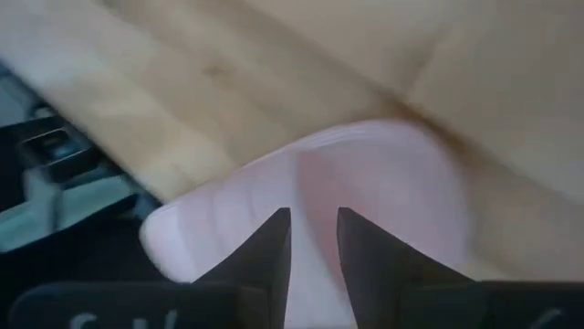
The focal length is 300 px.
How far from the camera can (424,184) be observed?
0.142 meters

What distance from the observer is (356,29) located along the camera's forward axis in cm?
13.2

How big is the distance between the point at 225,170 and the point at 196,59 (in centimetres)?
7.8

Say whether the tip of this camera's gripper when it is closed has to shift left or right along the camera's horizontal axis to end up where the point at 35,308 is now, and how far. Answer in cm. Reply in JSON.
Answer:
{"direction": "left", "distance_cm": 4.1}

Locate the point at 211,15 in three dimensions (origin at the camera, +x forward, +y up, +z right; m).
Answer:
(0.167, 0.085, -0.045)

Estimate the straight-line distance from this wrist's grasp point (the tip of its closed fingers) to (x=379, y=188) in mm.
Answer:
58

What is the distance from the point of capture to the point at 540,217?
0.405 feet

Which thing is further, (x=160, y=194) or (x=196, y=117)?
(x=160, y=194)

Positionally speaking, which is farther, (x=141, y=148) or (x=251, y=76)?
(x=141, y=148)

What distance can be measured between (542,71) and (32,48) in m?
0.420

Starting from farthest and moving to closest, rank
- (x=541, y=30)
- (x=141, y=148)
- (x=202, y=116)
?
(x=141, y=148) → (x=202, y=116) → (x=541, y=30)

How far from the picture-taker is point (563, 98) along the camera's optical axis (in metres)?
0.104

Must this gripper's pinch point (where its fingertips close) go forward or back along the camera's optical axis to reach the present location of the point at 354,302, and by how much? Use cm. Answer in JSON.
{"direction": "back", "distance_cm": 2.2}

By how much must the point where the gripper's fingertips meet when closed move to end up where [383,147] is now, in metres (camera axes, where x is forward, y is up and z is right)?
(0.036, 0.027, 0.035)

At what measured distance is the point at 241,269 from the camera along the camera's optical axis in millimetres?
62

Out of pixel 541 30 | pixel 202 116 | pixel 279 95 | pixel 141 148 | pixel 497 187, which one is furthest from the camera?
pixel 141 148

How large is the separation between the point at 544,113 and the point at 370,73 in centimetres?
6.8

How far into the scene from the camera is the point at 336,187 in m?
0.168

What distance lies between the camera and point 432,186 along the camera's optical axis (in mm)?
140

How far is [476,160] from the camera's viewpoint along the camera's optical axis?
5.04 inches

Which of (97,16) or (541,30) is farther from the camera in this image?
(97,16)

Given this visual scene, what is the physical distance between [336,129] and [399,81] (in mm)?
39

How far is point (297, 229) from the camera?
182mm

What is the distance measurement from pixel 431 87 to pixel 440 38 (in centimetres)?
1.9

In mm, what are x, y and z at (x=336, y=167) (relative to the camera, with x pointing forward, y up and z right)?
(163, -1, 25)

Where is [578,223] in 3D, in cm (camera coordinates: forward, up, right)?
(11.7, -2.3, 11.5)

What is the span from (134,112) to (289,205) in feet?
0.540
